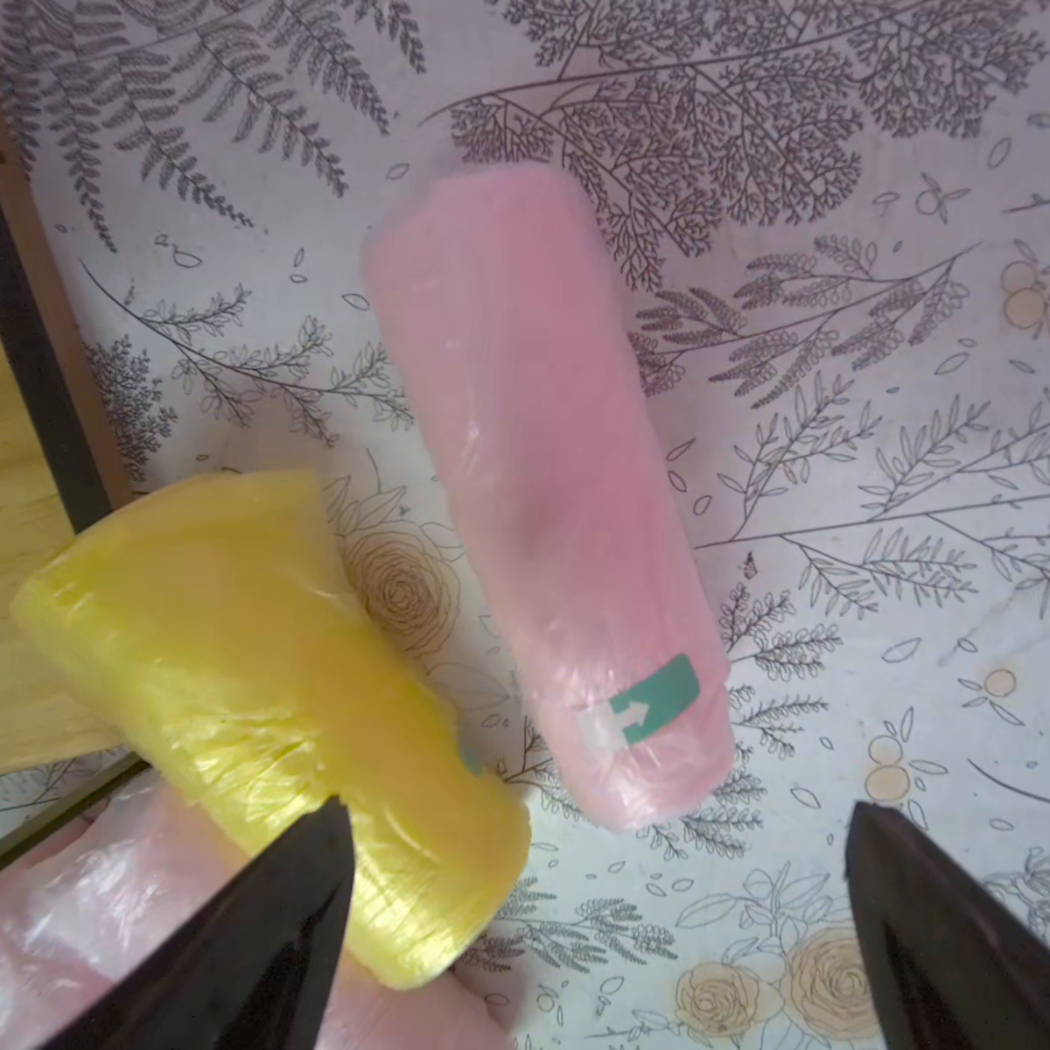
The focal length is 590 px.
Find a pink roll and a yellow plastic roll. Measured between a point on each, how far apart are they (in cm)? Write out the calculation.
Pink roll: pixel (491, 275), depth: about 13.4 cm
Yellow plastic roll: pixel (199, 614), depth: about 14.3 cm
Gap across the image: about 10.3 cm
Depth gap = 14.3 - 13.4 = 0.9 cm
Straight-line distance = sqrt(gap across the image^2 + depth gap^2) = sqrt(10.3^2 + 0.9^2) = 10.3 cm
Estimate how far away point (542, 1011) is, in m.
0.203
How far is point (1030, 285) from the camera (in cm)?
16.0
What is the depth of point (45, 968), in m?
0.168
